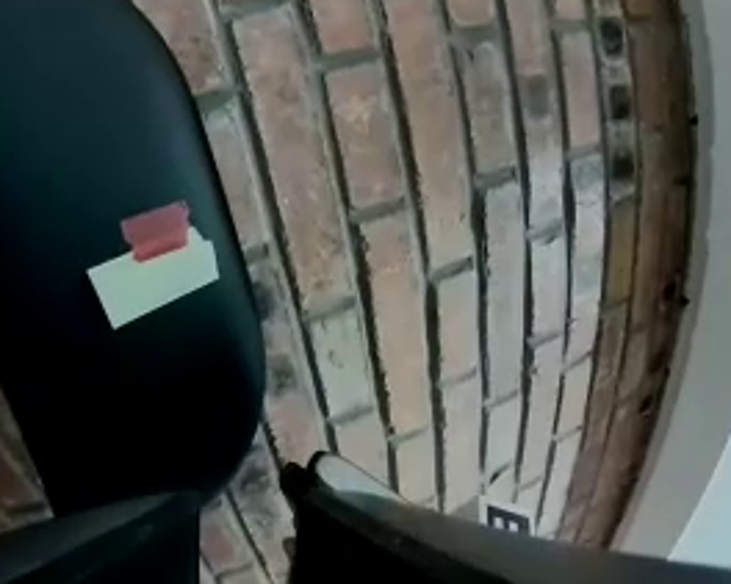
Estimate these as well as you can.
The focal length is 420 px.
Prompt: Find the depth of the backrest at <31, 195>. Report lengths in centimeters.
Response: Roughly 17.3 cm from the viewpoint.

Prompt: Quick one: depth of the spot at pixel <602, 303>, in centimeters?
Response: I'd say 47.7 cm.

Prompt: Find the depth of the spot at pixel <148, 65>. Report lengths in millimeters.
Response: Around 203 mm.

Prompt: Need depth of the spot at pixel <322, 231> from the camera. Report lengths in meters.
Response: The depth is 0.316 m.

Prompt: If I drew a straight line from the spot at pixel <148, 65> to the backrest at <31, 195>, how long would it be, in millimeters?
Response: About 103 mm, straight-line.

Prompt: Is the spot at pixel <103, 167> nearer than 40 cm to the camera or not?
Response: Yes

